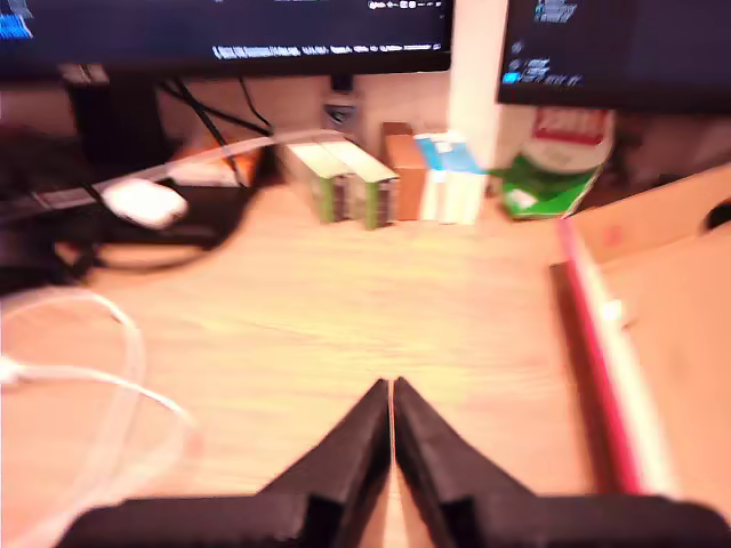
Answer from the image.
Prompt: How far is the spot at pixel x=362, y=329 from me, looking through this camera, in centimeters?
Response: ~36.4cm

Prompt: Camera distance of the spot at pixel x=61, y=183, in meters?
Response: ~0.502m

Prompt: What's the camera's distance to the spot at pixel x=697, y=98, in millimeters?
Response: ~425mm

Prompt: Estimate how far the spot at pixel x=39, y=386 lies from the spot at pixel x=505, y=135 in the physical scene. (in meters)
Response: ~0.491m

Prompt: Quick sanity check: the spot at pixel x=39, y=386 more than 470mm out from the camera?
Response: no

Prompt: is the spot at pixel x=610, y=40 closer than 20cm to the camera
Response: no

